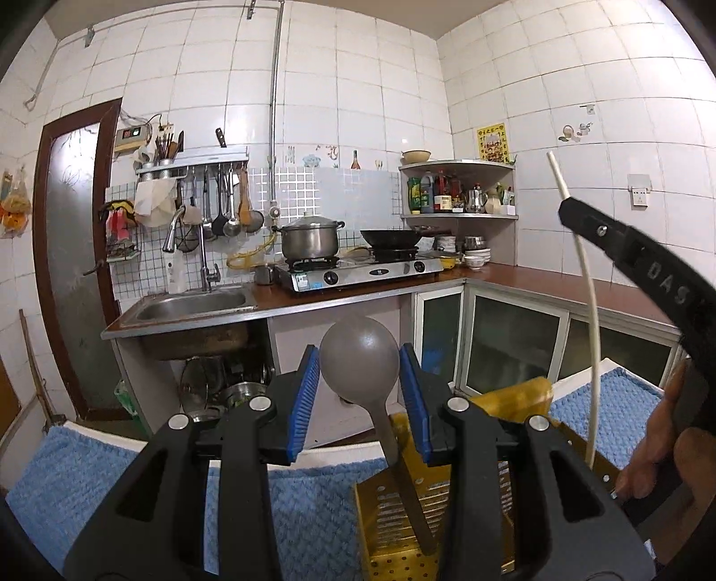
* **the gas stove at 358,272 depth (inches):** 42.7
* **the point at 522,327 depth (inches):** 39.7
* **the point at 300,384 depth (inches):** 3.3
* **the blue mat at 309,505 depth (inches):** 8.2
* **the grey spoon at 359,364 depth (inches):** 4.2
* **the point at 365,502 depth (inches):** 4.6
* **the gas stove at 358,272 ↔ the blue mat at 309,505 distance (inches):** 36.2
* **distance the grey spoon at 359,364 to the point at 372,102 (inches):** 73.6
